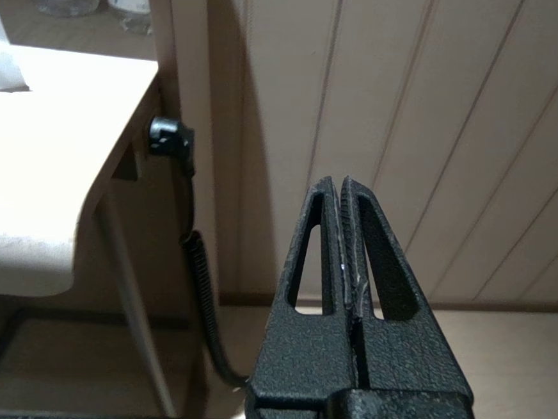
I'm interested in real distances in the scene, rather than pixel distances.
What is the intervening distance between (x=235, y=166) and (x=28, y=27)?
38.8 cm

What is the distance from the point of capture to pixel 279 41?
1.844ft

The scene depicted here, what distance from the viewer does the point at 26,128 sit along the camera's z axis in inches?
11.38

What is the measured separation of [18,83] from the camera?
1.064ft

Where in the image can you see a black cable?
(198,255)

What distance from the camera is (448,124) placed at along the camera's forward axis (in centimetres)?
65.8

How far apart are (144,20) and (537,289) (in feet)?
3.653

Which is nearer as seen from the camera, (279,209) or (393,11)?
(393,11)

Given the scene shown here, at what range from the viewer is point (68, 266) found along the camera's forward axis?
26.5cm

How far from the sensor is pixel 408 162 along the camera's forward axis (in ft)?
2.373

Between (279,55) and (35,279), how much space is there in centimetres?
43.0

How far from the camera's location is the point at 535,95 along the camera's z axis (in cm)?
61.8

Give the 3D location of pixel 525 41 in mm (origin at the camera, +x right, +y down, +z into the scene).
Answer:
(345, -235, 555)

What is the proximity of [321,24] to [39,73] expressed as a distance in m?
0.348

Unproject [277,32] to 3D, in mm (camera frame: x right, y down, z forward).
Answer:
(-2, -239, 552)

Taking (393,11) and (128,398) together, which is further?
(128,398)

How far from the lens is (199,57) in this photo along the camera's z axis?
46.7 cm

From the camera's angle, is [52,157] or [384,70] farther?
[384,70]
